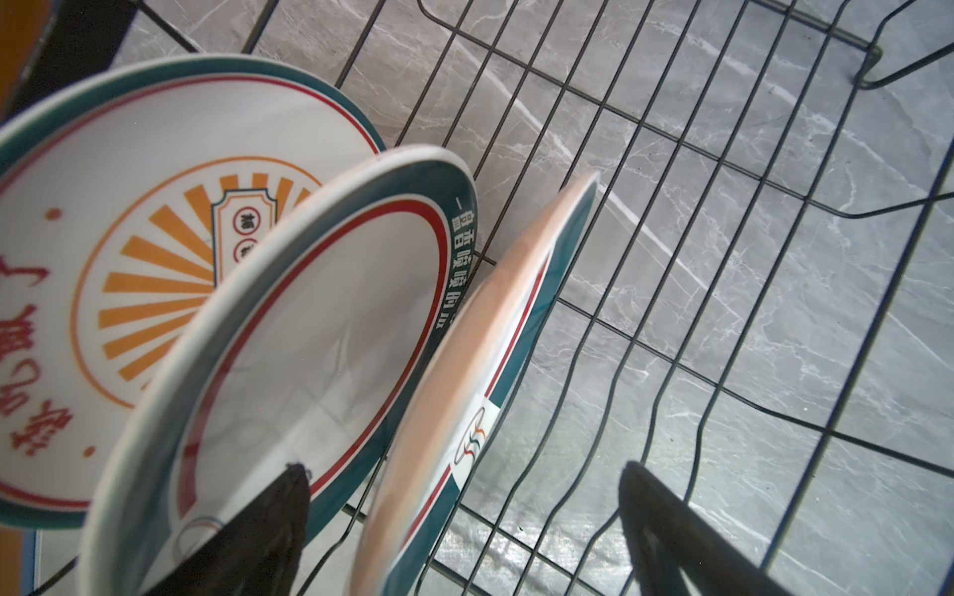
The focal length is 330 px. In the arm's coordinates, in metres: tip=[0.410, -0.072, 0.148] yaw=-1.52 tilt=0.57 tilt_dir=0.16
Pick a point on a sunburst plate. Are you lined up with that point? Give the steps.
Sunburst plate: pixel (129, 206)
Going straight down, the gripper lands at: (474, 394)
Gap right in the image ≈ -0.103 m
Gap up in the image ≈ 0.077 m
Image right, in the arm's axes = (cos(yaw), sin(yaw)) = (cos(-1.52), sin(-1.52)) = (0.051, -0.999)
Image up, in the arm's axes = (-sin(yaw), cos(yaw)) = (0.999, 0.051)
Move = gap right * image right + gap up * image up = -0.103 * (0.051, -0.999) + 0.077 * (0.999, 0.051) = (0.072, 0.107) m
Target = tip + move = (0.410, -0.072) + (0.072, 0.107) = (0.482, 0.035) m
Distance to move = sqrt(0.072^2 + 0.107^2) = 0.129 m
Lined up (within 0.02 m)? 0.129 >= 0.02, so no
